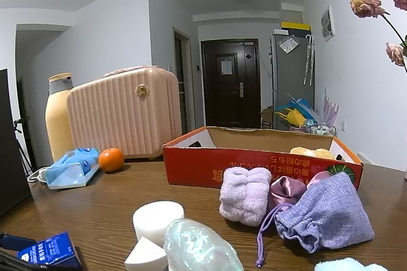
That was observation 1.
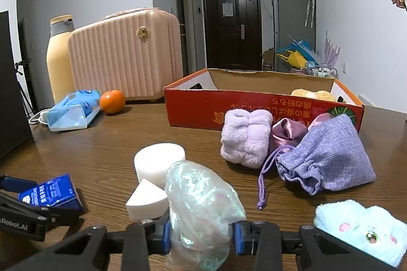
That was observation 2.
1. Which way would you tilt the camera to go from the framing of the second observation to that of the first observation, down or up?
up
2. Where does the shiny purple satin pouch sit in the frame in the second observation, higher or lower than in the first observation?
higher
